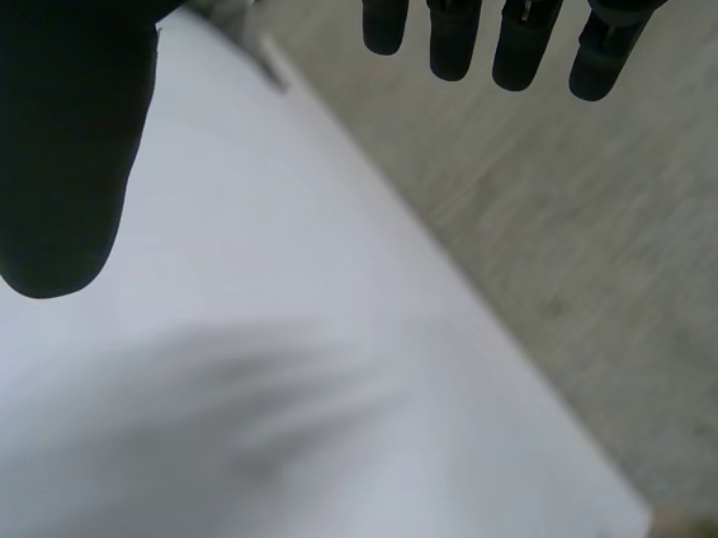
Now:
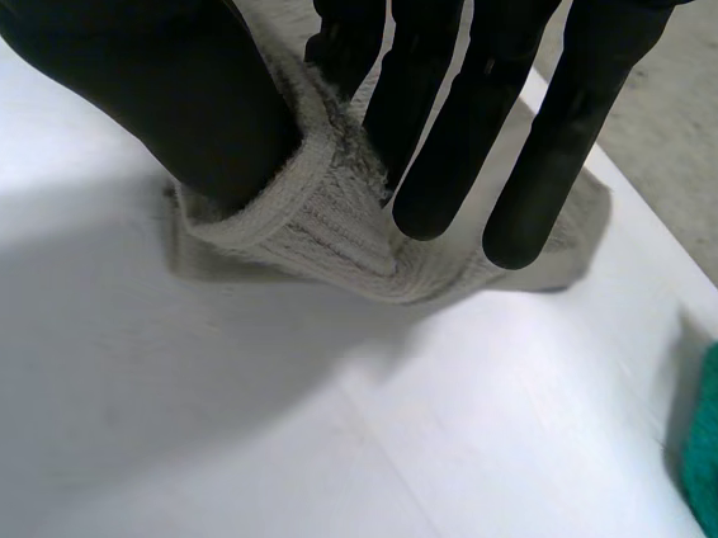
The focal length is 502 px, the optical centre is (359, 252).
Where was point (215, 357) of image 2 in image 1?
out of view
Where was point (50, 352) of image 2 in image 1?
out of view
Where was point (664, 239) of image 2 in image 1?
[591, 458]
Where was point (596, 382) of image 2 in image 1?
out of view
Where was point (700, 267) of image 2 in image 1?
[630, 485]
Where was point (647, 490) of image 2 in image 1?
out of view
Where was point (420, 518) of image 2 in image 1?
out of view
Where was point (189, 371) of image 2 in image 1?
out of view
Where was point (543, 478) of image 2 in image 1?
out of view
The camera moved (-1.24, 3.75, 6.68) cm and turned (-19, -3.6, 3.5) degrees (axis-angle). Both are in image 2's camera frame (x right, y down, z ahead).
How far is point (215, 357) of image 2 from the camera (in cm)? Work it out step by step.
In image 1: out of view, so can't triangulate
Depth by eye ≈ 12.6 cm
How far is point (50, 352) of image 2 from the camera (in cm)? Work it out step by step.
In image 1: out of view, so can't triangulate
Depth by eye ≈ 10.4 cm
